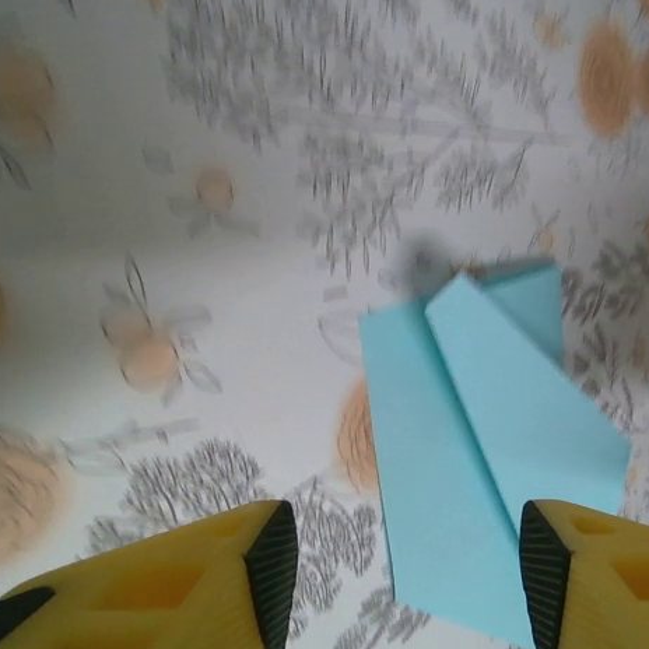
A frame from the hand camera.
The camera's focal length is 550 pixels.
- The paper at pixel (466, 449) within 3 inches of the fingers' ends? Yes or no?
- no
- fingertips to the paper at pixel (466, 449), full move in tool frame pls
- 0.9 inches to the right; 2.2 inches down; 3.6 inches forward
